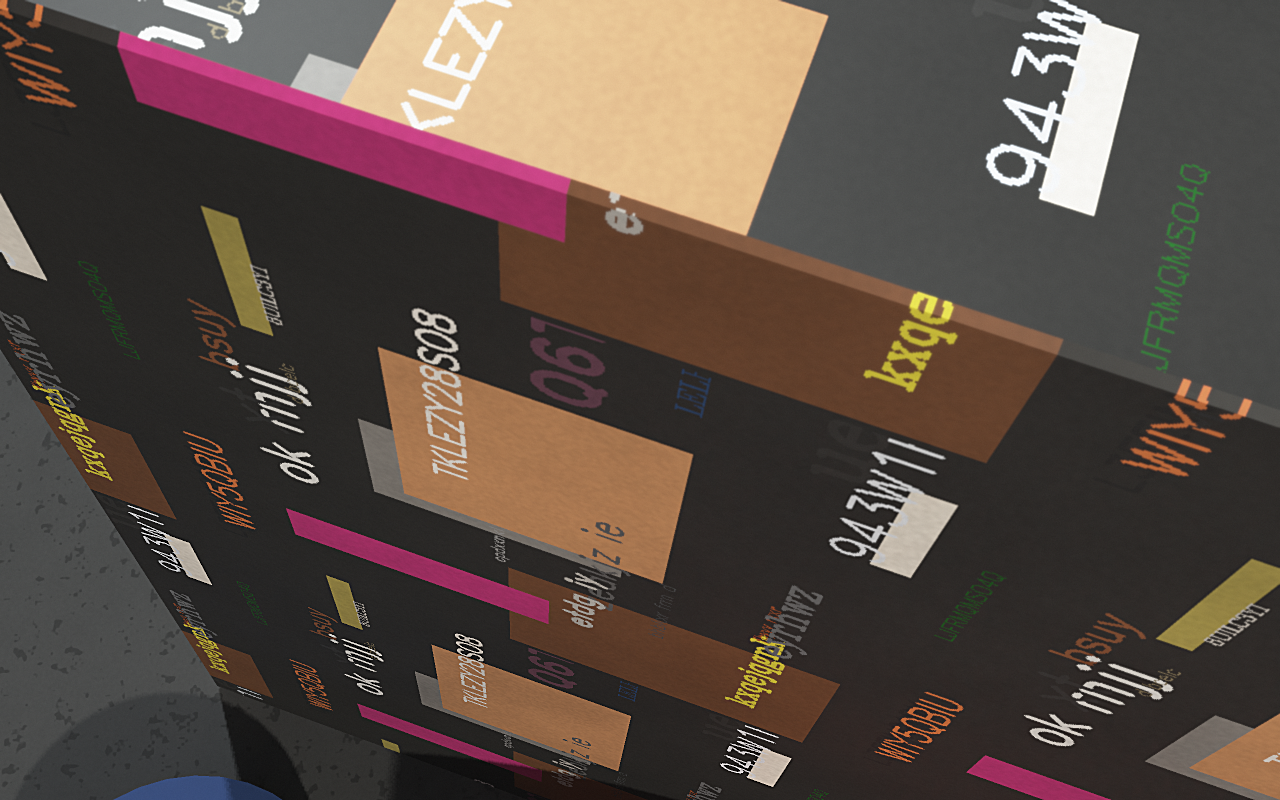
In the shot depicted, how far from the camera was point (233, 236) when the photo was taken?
0.421ft

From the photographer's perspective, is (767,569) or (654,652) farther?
(654,652)

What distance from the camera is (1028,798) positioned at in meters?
0.19

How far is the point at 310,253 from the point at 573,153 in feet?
0.10

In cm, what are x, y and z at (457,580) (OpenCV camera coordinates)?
(-2.2, 2.2, 18.7)

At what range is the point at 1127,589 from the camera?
129 mm

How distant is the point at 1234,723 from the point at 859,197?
0.07 m

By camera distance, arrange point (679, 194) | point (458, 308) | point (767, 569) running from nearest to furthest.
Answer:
point (679, 194)
point (458, 308)
point (767, 569)

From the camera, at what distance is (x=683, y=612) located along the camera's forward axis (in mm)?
170

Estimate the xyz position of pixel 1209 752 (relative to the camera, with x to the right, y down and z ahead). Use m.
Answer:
(0.058, 0.036, 0.154)

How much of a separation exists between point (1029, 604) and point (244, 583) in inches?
4.92

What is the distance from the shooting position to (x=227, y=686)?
0.29 metres

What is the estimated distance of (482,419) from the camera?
0.470ft

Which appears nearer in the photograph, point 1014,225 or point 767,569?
point 1014,225

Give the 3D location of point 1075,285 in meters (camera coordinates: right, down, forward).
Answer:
(0.030, -0.008, 0.104)

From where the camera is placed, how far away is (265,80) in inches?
4.23

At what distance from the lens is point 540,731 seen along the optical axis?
0.24m

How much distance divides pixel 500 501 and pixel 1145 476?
0.07m

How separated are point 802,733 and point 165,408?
8.8 centimetres

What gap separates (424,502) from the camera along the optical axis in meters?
0.17

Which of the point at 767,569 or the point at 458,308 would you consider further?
the point at 767,569

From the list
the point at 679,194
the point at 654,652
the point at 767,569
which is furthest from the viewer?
the point at 654,652

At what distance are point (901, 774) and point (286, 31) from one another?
5.02 inches
